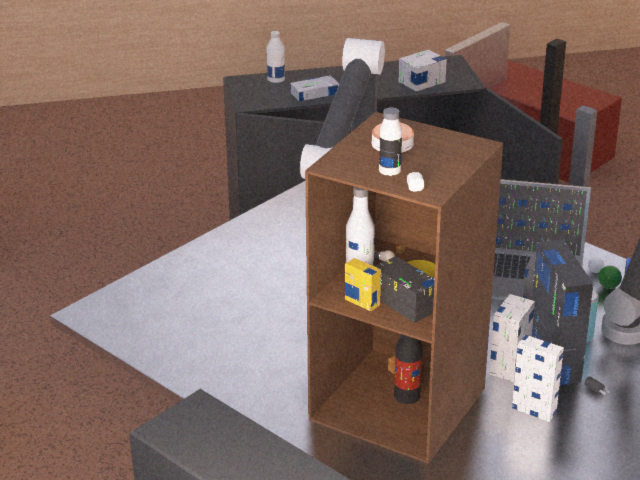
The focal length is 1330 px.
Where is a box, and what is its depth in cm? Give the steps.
Location: (537, 377)
Opposite edges: (515, 375), (559, 380)
Size in pixels = √((559 - 515)² + (380 - 375)²) = 44 px
Real size ≈ 9.8 cm
Depth = focal length · real size / size in pixels = 1330 · 9.8 / 44 = 296.2 cm
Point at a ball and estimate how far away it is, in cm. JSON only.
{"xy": [609, 277], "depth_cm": 337.0}
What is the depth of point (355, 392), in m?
3.04
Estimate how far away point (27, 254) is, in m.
5.29
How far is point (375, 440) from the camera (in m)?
2.90
